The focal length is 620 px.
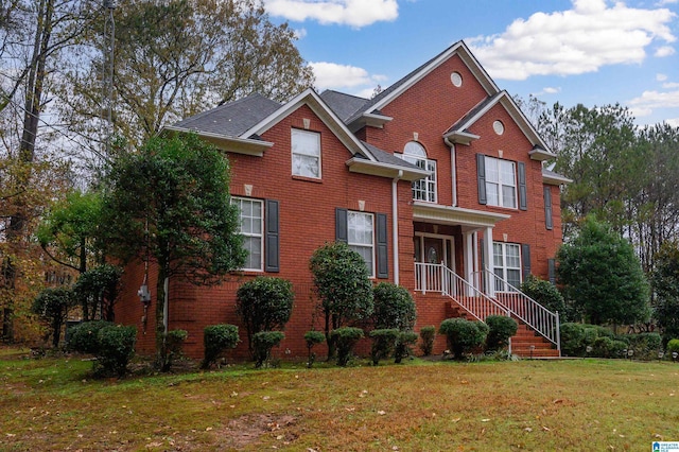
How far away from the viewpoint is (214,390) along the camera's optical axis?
9547mm

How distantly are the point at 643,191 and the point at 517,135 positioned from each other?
641 inches

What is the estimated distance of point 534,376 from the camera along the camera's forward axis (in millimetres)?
11250

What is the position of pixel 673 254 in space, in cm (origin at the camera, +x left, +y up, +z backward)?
(-1163, -98, -2161)

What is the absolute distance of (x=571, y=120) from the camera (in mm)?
34812

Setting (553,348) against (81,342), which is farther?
(553,348)

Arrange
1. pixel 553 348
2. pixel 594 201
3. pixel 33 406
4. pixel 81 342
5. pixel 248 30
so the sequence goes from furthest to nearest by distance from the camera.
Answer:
pixel 594 201 > pixel 248 30 > pixel 553 348 > pixel 81 342 > pixel 33 406

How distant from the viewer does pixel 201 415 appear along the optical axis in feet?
26.1

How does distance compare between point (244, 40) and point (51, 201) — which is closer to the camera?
point (51, 201)

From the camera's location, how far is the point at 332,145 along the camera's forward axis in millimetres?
16047

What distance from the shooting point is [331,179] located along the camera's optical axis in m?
15.9

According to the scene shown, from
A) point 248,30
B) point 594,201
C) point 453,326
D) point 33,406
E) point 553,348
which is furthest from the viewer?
point 594,201

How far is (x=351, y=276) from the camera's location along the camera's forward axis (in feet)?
45.2

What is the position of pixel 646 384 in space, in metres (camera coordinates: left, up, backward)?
(-5.21, -2.69, -10.52)

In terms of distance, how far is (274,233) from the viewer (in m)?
14.7

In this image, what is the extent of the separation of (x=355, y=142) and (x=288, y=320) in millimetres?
5217

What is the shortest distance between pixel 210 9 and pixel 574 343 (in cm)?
2073

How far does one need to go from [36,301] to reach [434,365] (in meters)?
11.3

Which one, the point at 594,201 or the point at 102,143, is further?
the point at 594,201

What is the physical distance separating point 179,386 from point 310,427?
11.3 ft

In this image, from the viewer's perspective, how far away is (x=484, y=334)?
46.6 feet

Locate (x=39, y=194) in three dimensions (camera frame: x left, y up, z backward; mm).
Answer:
(8148, 851, -16859)

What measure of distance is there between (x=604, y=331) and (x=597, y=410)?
35.9ft
